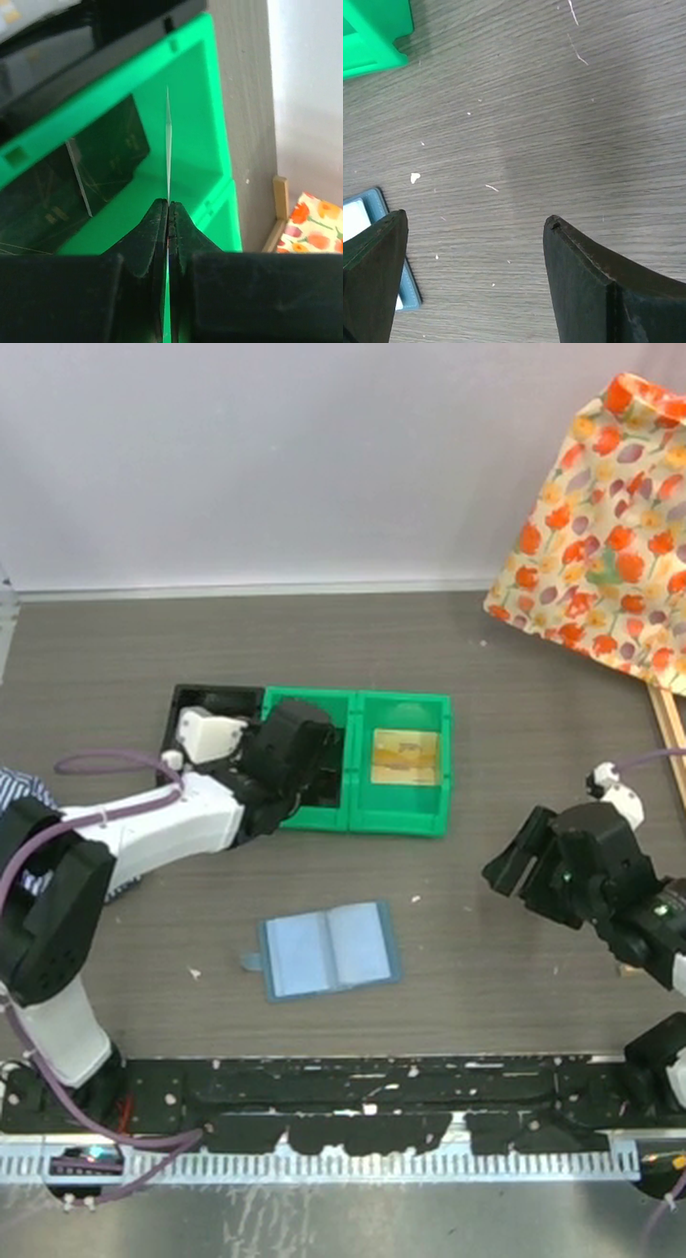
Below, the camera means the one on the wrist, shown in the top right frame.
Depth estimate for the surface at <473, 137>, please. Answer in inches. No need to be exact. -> 9in
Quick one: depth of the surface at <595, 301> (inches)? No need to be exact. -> 3in
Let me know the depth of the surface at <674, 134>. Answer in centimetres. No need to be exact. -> 18cm
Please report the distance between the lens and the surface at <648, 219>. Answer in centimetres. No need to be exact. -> 20cm
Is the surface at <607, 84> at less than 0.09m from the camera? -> no
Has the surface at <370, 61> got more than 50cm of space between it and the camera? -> no
